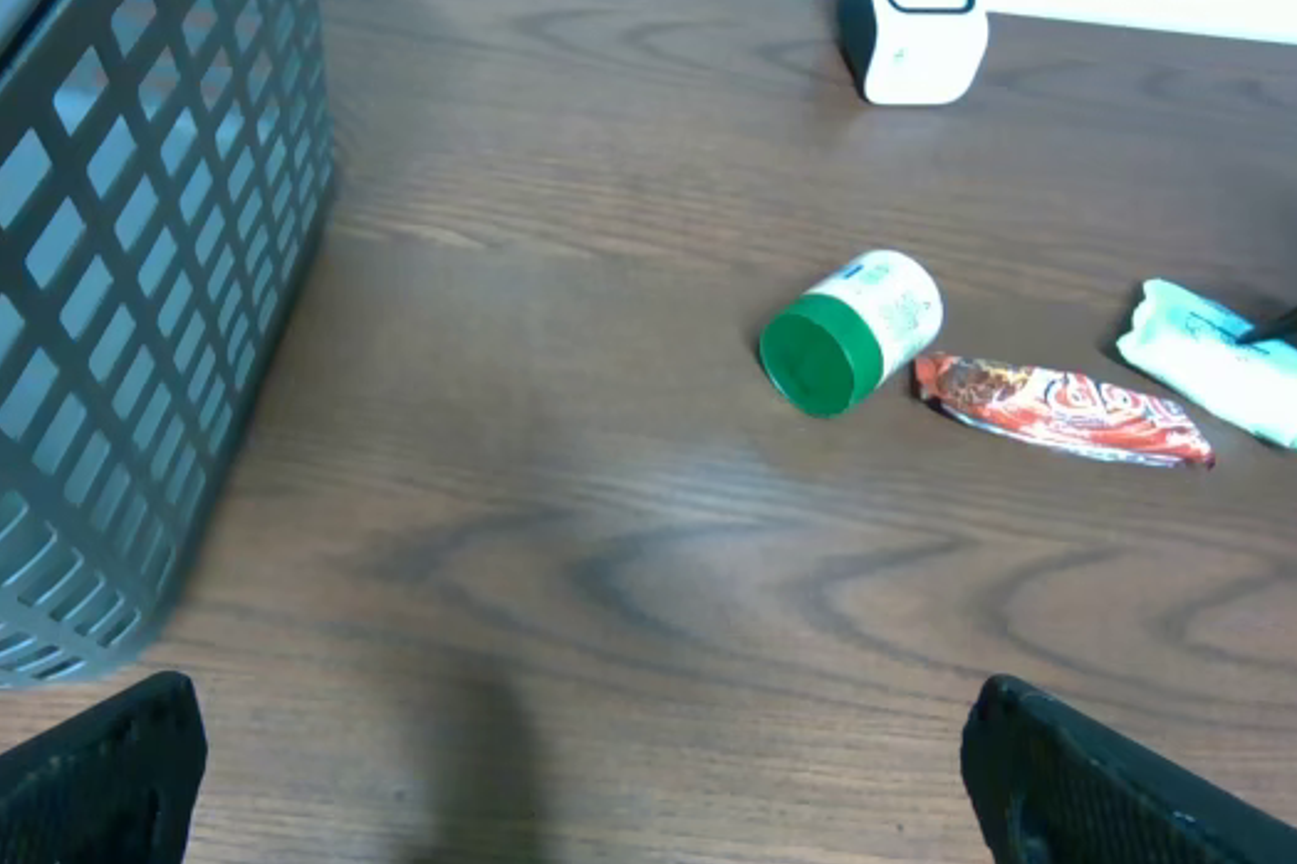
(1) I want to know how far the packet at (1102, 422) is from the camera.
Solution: Around 459 mm.
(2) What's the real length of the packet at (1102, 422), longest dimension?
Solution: I'd say 172 mm.
